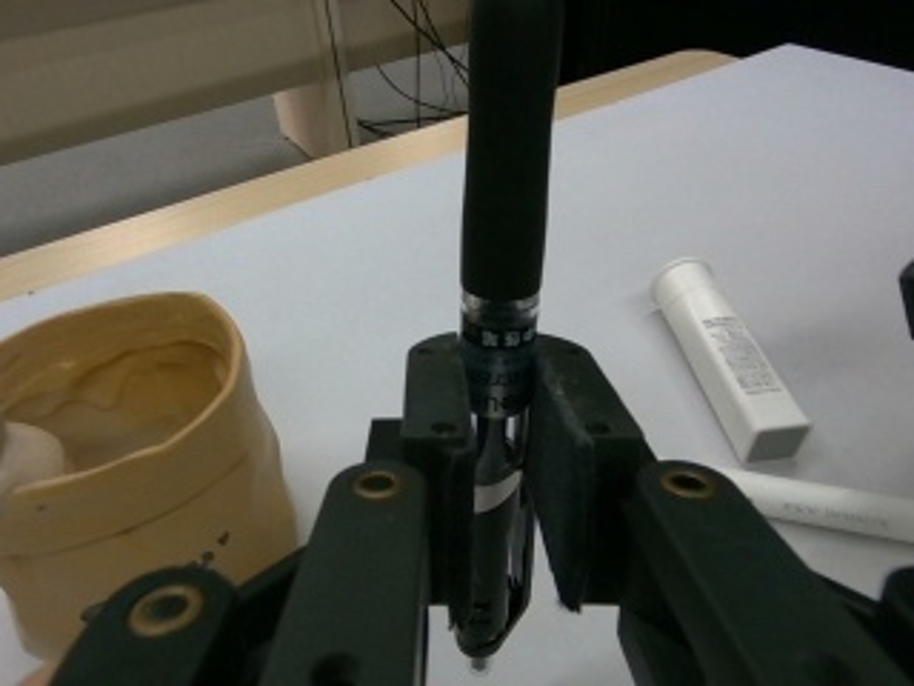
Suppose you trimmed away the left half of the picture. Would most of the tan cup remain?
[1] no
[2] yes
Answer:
1
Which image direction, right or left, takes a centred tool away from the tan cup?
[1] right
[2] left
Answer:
1
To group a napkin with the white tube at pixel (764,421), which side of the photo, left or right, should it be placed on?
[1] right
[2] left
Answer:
1
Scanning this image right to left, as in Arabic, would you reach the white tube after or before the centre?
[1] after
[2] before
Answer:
2
